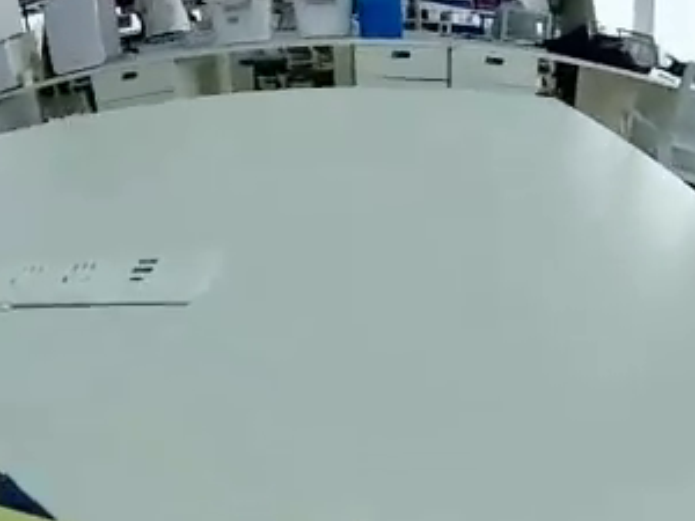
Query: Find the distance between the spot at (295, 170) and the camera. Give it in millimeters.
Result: 408 mm
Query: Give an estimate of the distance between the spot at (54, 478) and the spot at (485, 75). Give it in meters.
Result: 2.144 m
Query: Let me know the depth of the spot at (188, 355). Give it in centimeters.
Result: 19.9 cm
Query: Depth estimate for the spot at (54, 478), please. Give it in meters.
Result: 0.137 m
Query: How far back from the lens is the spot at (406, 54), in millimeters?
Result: 1904 mm
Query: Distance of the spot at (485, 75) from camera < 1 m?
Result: nope
